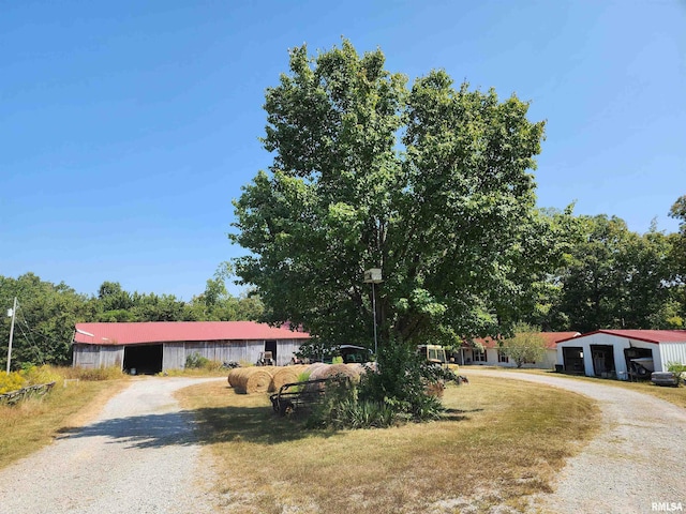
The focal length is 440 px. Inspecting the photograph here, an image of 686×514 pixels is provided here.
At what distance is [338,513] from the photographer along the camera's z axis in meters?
6.80

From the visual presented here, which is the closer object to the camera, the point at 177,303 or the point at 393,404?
the point at 393,404

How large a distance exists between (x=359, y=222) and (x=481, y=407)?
10.3 meters

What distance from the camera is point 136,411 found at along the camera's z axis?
19.3 m

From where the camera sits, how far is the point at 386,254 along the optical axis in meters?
15.0

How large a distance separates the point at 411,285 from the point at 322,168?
571 centimetres

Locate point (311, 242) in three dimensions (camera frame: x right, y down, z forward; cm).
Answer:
(-100, -46, 1377)

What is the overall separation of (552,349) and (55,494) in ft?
157

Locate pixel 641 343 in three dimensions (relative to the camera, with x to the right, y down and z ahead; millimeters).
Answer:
(20947, 6055, 30625)

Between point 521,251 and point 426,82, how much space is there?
24.0 feet

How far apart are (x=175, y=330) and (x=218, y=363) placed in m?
6.30

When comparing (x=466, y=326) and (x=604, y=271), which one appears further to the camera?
(x=604, y=271)

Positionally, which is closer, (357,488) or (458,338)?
(357,488)

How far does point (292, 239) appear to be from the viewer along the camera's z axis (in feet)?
44.3

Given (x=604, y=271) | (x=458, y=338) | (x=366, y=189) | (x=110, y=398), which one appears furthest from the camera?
(x=604, y=271)

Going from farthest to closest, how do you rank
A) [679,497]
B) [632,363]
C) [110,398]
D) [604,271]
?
[604,271] → [632,363] → [110,398] → [679,497]

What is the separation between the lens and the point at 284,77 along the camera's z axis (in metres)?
17.2

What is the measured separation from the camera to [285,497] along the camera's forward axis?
25.1ft

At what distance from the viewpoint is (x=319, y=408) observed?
14547 mm

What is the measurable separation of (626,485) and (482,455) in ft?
9.49

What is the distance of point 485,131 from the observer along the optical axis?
14.5 metres

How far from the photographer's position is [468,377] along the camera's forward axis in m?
34.6

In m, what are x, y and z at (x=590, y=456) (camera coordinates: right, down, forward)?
(5.40, 4.37, 9.54)
